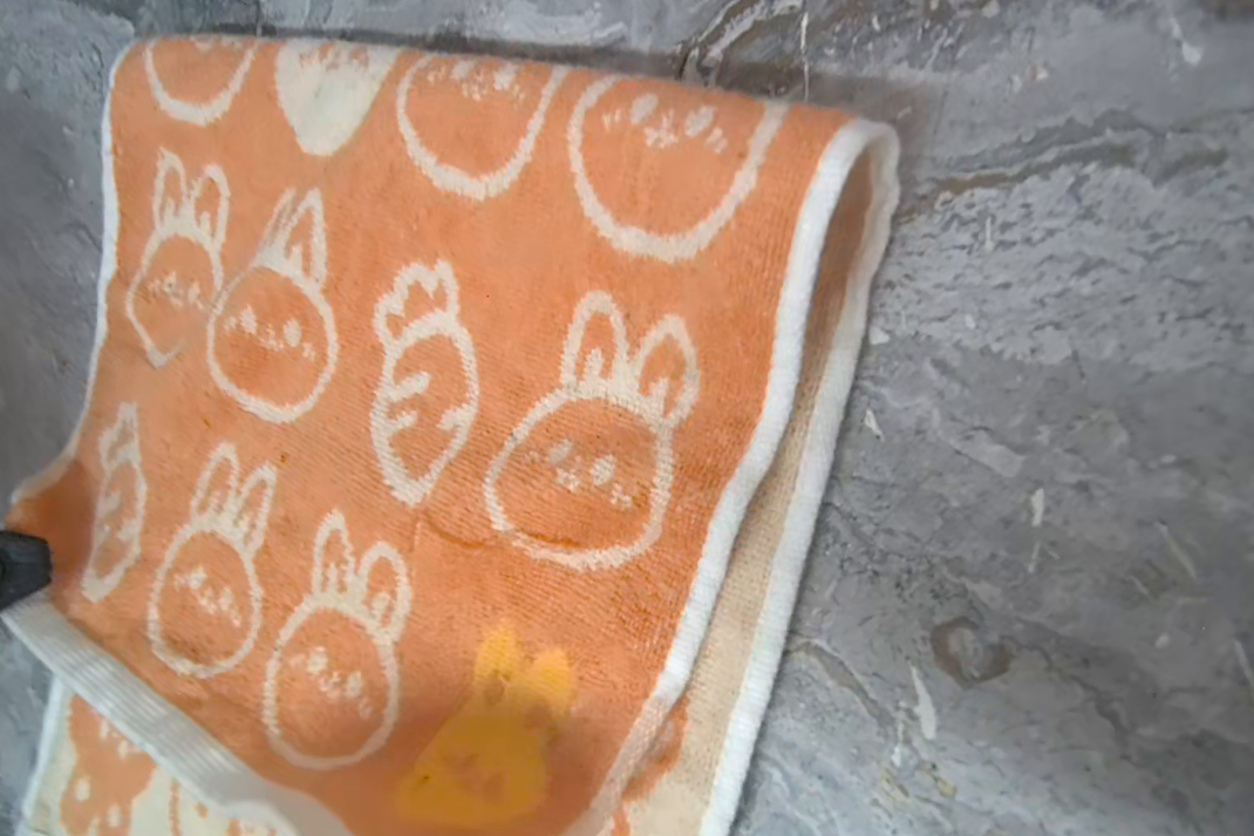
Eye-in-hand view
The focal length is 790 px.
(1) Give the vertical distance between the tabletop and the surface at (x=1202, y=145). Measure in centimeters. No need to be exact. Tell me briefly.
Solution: It's 0 centimeters up.
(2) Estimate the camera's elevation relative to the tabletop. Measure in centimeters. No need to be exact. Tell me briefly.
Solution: It's 17 centimeters up.
